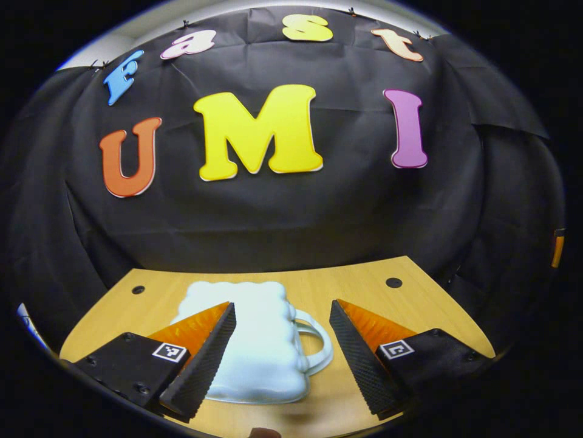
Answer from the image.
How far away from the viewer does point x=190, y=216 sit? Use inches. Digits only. 20.9
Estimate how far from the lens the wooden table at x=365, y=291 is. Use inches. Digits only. 19.1
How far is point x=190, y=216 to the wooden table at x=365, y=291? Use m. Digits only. 0.576
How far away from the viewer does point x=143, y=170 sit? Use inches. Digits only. 18.4
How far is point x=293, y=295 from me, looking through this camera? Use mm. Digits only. 500
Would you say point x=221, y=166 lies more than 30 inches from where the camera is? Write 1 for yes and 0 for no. 0
